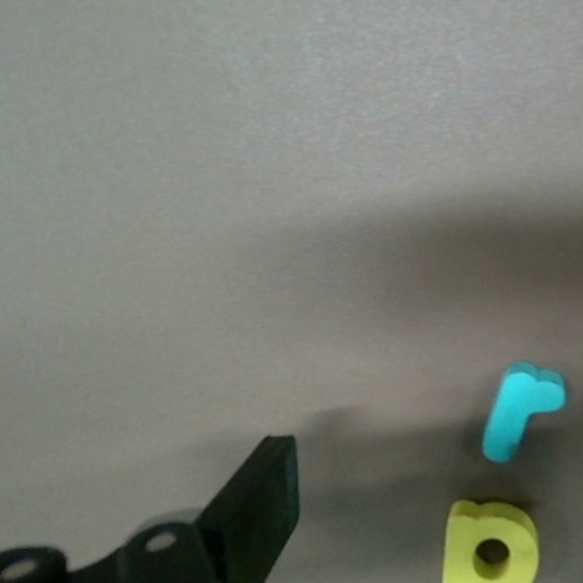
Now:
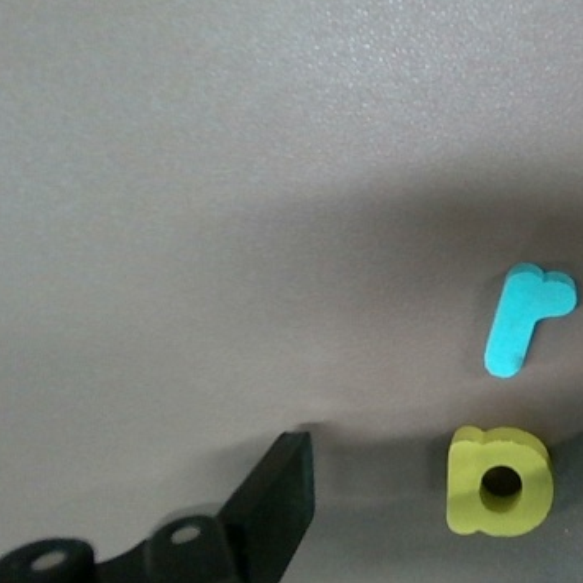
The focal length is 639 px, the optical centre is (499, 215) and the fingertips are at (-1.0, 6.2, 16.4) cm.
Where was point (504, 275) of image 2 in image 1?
[503, 371]
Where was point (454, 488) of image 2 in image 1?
[450, 556]
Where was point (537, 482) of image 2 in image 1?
[524, 553]
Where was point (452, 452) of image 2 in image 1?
[450, 523]
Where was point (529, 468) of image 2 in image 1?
[517, 542]
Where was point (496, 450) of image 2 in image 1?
[489, 525]
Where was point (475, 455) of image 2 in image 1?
[470, 528]
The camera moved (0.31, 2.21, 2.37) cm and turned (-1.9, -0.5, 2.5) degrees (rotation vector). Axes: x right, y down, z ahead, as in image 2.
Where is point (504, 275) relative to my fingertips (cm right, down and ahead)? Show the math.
Same point in image 1: (503, 371)
Lens distortion: small
Corrected for the turn = (503, 371) rotated by (1.9, 0.5, -2.5) degrees = (515, 348)
Shift in y = 348 - 275 = 73 px
Pixels from centre = 348 - 215 = 133 px
Depth = (focal length · move down - pixels from centre · move ahead) / shift = (639 · 2.21 - 133 · 2.37) / 73 = (1412.19 - 315.21) / 73 = 1096.98 / 73 = 15.0 cm
Right of the camera = (x - centre x) · depth / focal length = (504 - 499) · 15.0 / 639 = 0.1 cm
Down from the camera = (y - centre y) · depth / focal length = (275 - 215) · 15.0 / 639 = 1.4 cm
From the fingertips = (right, down, depth) - fingertips = (0.1, 1.4, 15.0) - (-1.0, 6.2, 16.4) = (1.1, -4.8, -1.4) cm
Between the fingers? no
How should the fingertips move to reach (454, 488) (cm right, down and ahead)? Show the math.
Same point in image 1: (450, 556)
Lens distortion: small
Corrected for the turn = (450, 556) rotated by (1.9, 0.5, -2.5) degrees = (471, 531)
Shift in y = 531 - 488 = 43 px
Pixels from centre = 531 - 215 = 316 px
Depth = (focal length · move down - pixels from centre · move ahead) / shift = (639 · 2.21 - 316 · 2.37) / 43 = (1412.19 - 748.92) / 43 = 663.27 / 43 = 15.4 cm
Right of the camera = (x - centre x) · depth / focal length = (454 - 499) · 15.4 / 639 = -1.1 cm
Down from the camera = (y - centre y) · depth / focal length = (488 - 215) · 15.4 / 639 = 6.6 cm
From the fingertips = (right, down, depth) - fingertips = (-1.1, 6.6, 15.4) - (-1.0, 6.2, 16.4) = (-0.1, 0.4, -1.0) cm
Between the fingers? yes
